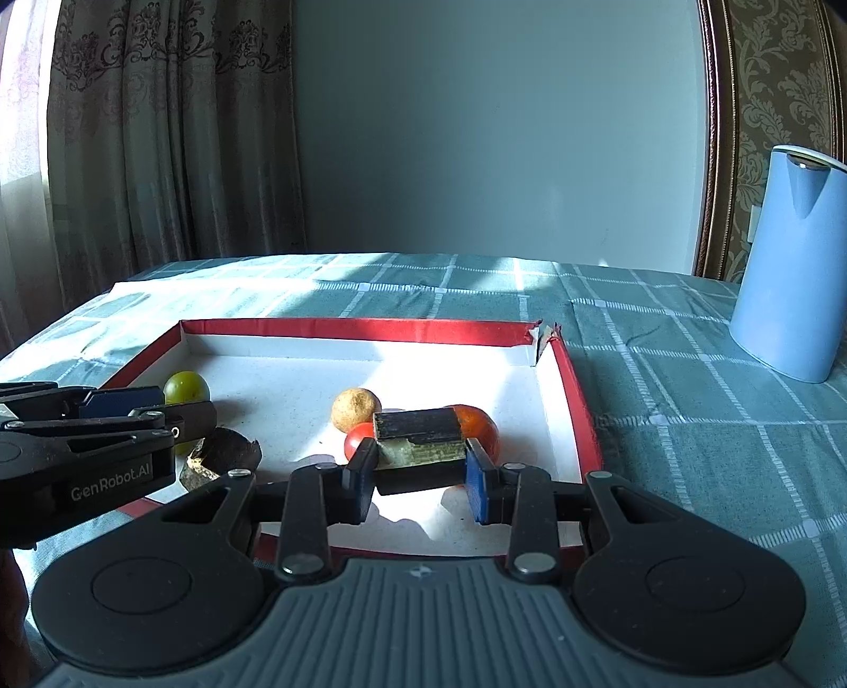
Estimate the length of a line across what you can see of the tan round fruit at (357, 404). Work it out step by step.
Actual size ≈ 3.0 cm
Opposite edges: (330, 418), (376, 396)
Size in the image = √((376 − 330)² + (418 − 396)²) = 51 px
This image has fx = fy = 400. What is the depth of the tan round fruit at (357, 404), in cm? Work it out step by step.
Distance = focal length × actual size ÷ size in the image = 400 × 3.0 ÷ 51 = 23.5 cm
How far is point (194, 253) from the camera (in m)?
0.95
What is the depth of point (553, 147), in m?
0.87
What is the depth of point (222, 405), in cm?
25.9
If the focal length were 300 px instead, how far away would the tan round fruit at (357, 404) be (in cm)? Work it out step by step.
Distance = focal length × actual size ÷ size in the image = 300 × 3.0 ÷ 51 = 17.6 cm
